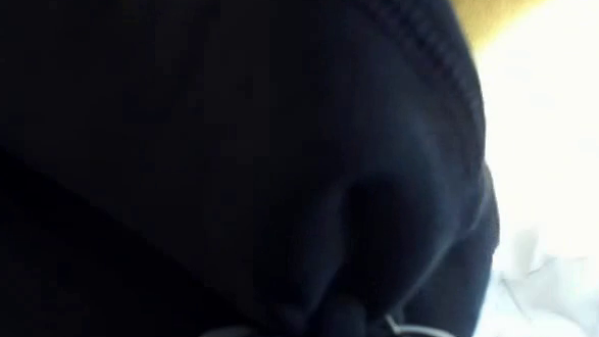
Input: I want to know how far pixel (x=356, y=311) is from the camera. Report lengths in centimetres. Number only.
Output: 14.4
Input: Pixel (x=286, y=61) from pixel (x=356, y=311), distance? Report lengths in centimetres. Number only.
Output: 4.9
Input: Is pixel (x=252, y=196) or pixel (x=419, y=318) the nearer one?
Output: pixel (x=252, y=196)
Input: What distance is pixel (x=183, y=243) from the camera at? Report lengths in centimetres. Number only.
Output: 15.1
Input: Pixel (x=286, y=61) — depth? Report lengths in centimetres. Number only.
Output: 13.3
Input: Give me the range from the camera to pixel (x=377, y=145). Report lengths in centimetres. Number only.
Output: 13.5
